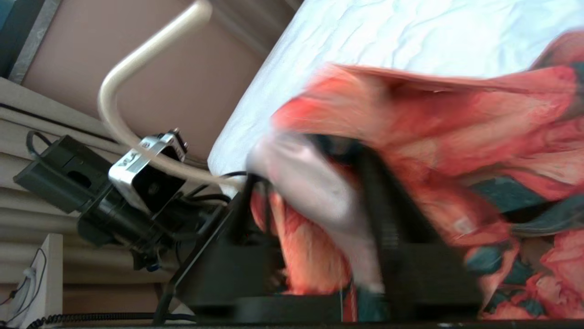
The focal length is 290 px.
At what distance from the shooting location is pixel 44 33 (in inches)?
42.56

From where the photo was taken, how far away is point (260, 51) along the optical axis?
1547mm

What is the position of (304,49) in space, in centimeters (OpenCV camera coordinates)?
(2.9, -31.3, 79.8)

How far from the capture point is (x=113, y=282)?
1397 mm

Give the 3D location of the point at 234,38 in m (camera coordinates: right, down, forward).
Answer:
(-0.302, -0.642, 1.490)

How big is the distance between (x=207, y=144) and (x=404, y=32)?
49.77 inches

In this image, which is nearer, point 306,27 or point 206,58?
point 306,27

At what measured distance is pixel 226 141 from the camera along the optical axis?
0.87m

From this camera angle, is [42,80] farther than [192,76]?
No

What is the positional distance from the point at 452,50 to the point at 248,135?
52.4 centimetres

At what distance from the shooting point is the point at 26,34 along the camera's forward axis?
1056mm

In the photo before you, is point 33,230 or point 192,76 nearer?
point 33,230

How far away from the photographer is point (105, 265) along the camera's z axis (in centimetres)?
134.9

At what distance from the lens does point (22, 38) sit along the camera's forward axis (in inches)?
41.48

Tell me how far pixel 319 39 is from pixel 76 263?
1.36 meters

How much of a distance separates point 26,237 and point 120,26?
905 millimetres

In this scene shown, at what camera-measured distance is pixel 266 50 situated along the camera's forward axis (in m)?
1.57
